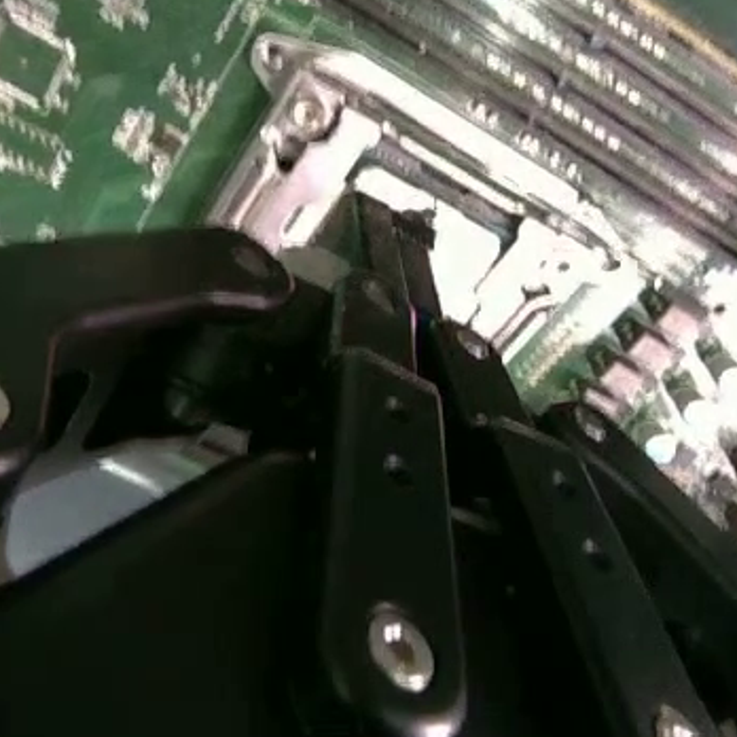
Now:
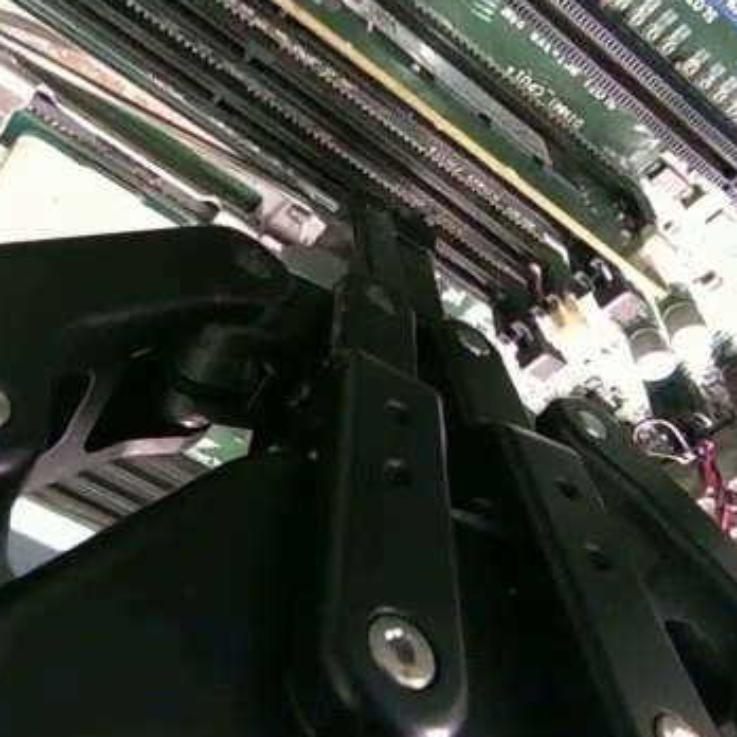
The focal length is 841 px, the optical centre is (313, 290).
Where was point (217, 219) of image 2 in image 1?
[520, 226]
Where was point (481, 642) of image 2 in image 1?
on the gripper
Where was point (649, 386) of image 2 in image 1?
out of view
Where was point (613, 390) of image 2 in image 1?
out of view
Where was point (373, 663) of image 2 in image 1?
on the gripper
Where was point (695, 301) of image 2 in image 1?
out of view
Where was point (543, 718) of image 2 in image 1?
on the gripper
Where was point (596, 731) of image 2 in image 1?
on the gripper
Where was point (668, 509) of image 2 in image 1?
on the gripper
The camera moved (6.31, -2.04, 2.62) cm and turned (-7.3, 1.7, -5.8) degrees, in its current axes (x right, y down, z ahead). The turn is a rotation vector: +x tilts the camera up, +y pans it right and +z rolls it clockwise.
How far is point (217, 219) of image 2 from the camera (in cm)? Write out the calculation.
Match in image 1: (520, 226)
Lens distortion: small
Corrected for the turn = (520, 226) rotated by (7.3, -1.7, 5.8) degrees = (508, 138)
Shift in x = 508 - 217 = 291 px
Pixels from centre = 508 - 313 = 195 px
Depth = (focal length × move right - pixels from centre × move ahead) / shift = (841 × 6.31 - 195 × 2.62) / 291 = (5306.71 - 510.9) / 291 = 4795.81 / 291 = 16.5 cm
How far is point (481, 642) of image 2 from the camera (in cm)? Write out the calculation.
Match in image 1: it moves with the camera, so can't triangulate
Depth ≈ 7.6 cm
